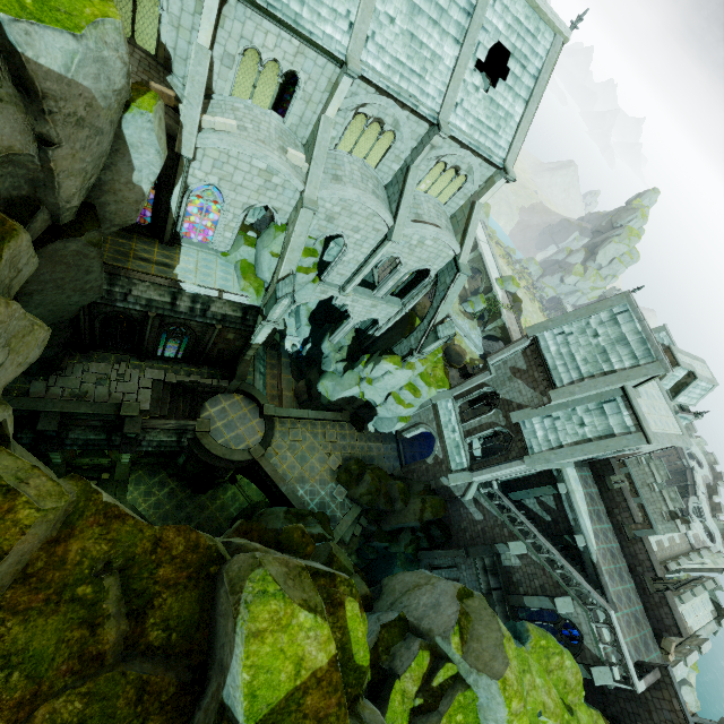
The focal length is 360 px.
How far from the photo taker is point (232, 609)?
8203 millimetres

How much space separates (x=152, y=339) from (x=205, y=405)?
21.3 feet

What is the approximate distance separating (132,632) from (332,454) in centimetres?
2253

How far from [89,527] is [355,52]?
69.0ft

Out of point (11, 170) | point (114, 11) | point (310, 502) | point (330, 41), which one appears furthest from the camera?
point (310, 502)

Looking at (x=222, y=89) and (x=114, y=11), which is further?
(x=222, y=89)

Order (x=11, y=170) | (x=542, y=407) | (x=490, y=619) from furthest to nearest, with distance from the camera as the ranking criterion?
(x=542, y=407) → (x=490, y=619) → (x=11, y=170)

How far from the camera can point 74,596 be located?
7.94m

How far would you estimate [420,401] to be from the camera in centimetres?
3067

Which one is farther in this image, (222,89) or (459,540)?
(459,540)

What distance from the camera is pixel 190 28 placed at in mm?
15352

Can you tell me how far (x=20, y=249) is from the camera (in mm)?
10156

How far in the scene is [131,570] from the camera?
8.87 meters

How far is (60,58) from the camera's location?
8.41m

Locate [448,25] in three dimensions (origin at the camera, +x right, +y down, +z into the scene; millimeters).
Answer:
(4400, -17112, 18406)

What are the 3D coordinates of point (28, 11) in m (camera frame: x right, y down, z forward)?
(-7.02, -7.37, 7.62)

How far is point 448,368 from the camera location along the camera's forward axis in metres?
34.0

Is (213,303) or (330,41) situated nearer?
(330,41)

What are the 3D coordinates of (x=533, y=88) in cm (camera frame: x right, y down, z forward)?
(1035, -1650, 2186)

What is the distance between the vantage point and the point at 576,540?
23.6 metres

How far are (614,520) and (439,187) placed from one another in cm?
2775

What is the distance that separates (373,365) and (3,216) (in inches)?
891

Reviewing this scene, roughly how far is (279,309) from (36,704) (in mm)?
16726
